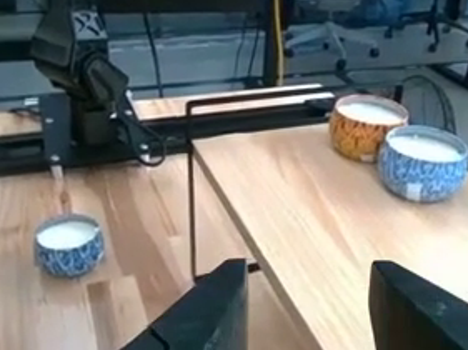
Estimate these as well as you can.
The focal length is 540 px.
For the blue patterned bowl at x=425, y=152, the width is 0.060 m.
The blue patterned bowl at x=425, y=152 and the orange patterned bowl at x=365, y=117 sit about 0.060 m from each other.
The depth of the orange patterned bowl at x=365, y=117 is 0.419 m.
